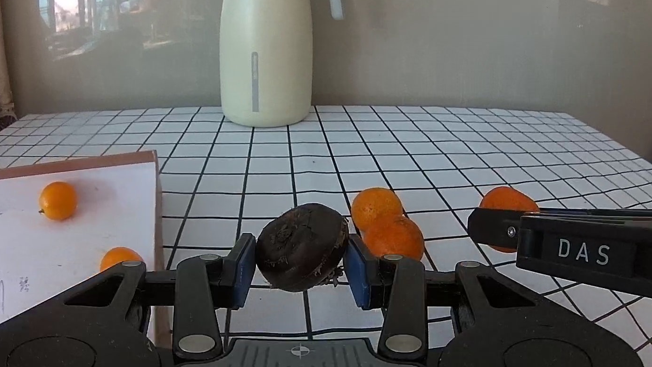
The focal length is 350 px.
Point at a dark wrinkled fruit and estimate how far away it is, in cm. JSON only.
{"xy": [299, 249], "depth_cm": 12.7}
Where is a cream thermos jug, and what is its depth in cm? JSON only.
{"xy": [265, 26], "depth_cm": 42.6}
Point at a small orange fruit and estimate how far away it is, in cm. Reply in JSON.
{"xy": [58, 200], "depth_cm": 24.7}
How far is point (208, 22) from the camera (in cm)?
54.3
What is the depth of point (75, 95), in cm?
57.0
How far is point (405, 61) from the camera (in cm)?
58.6
